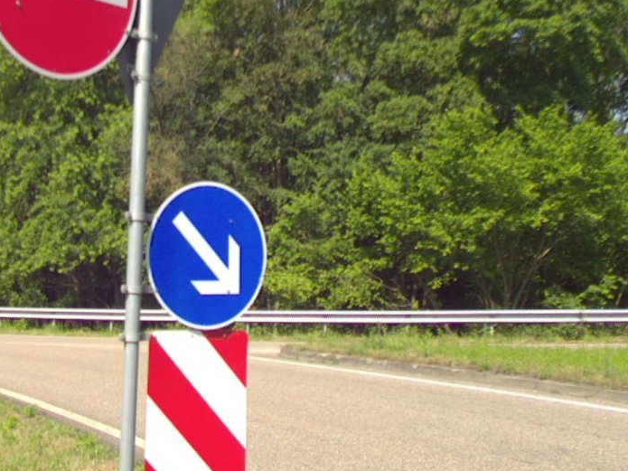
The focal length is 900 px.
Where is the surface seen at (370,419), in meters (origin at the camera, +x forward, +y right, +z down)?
(9.27, 0.53, 1.78)

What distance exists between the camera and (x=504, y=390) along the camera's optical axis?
1204cm

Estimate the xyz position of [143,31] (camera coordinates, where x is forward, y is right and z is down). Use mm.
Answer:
(3643, -694, -812)

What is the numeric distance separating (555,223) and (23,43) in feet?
89.8

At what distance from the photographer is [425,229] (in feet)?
101

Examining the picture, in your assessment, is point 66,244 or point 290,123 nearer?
point 66,244

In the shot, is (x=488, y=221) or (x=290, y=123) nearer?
(x=488, y=221)

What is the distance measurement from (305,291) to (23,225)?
11559 millimetres

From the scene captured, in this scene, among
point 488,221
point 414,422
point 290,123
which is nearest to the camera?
point 414,422

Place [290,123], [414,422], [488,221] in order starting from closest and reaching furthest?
[414,422]
[488,221]
[290,123]

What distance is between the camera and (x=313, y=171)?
1408 inches

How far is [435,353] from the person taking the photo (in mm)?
14160

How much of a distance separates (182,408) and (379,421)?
2.17m

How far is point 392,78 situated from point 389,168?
7438 mm

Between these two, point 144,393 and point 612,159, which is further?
point 612,159

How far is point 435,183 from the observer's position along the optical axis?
28864 millimetres

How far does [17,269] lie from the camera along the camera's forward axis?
30.6m

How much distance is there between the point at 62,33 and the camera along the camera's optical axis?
3.15 metres

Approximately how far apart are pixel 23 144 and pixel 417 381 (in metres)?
23.8

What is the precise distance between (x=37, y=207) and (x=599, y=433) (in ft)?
80.9

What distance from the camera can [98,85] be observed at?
32417 millimetres

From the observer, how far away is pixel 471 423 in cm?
926

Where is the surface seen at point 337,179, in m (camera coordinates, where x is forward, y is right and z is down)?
(34.91, 0.73, -2.04)
